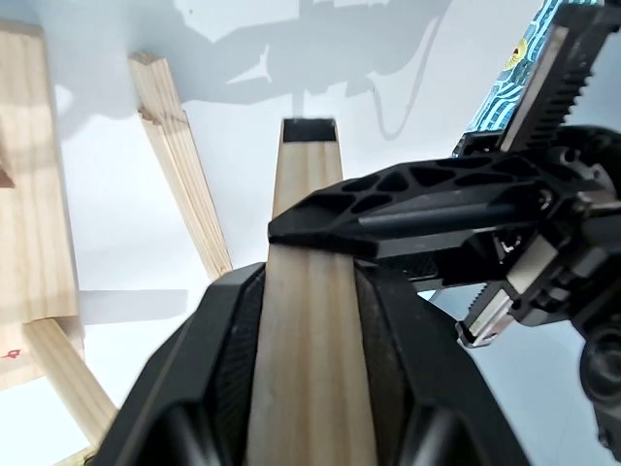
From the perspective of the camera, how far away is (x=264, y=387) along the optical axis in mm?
75

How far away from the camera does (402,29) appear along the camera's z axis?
0.908 feet

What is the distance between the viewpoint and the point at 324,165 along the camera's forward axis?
13.7cm

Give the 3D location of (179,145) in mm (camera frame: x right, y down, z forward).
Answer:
(-80, -64, 181)

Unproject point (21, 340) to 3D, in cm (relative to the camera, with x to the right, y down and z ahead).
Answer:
(-19.6, 6.1, 19.7)

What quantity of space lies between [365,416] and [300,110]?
252mm

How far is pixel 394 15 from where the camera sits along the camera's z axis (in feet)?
0.85

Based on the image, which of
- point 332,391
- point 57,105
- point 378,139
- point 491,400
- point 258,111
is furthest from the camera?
point 378,139

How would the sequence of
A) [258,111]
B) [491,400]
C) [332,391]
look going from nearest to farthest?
[491,400] < [332,391] < [258,111]

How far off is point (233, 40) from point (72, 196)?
14.4 centimetres

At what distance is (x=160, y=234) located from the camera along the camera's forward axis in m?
0.25

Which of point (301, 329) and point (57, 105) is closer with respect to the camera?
point (301, 329)

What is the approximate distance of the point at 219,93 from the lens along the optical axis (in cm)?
20.7

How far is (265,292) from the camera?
0.09 meters

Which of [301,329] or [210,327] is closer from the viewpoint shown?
[210,327]

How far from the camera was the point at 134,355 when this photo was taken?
0.32m

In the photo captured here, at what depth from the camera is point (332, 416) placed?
71mm

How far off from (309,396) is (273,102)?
0.752 ft

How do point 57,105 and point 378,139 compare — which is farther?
point 378,139

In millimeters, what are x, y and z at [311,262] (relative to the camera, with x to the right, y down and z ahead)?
(1, 4, 99)

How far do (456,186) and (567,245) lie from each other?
0.152ft

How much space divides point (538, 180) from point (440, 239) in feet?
0.14

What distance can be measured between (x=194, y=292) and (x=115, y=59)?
0.22 metres
